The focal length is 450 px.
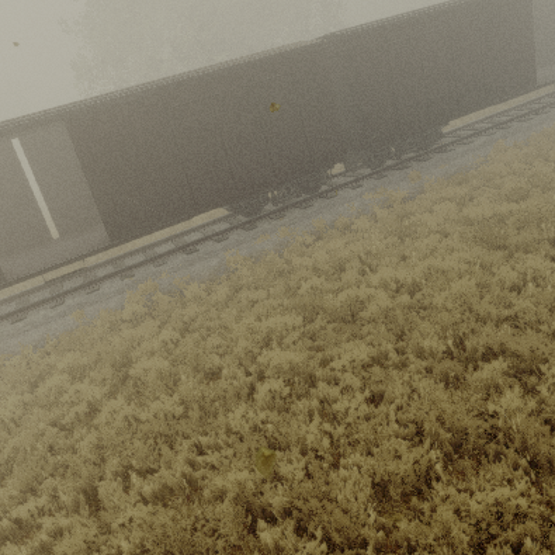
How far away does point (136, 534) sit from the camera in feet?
17.4

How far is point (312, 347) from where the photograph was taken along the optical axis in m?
8.59

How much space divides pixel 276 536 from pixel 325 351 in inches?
135

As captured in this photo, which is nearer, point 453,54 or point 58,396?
point 58,396

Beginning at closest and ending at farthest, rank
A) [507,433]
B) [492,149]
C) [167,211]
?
1. [507,433]
2. [167,211]
3. [492,149]

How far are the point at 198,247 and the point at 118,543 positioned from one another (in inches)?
370

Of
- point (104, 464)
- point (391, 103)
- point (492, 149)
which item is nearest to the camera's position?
point (104, 464)

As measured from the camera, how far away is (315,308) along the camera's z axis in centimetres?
922

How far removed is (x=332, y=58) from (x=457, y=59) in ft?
14.6

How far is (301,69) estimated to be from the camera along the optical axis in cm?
1314

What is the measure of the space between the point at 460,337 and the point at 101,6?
108 ft

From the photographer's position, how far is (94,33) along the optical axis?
1047 inches

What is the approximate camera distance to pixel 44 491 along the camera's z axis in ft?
21.3

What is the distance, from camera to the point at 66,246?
12827mm

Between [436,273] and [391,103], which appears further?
[391,103]

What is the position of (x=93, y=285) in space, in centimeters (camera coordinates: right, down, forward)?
(-541, 23, 1271)

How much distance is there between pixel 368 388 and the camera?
22.9 feet

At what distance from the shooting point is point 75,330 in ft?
35.1

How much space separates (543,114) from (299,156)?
1139 centimetres

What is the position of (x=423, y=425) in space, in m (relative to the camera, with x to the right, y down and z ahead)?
(1.78, 1.81, 5.94)

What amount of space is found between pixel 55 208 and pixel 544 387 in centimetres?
1368

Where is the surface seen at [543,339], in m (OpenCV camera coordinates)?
(3.83, 0.87, 7.07)

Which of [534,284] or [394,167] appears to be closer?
[534,284]
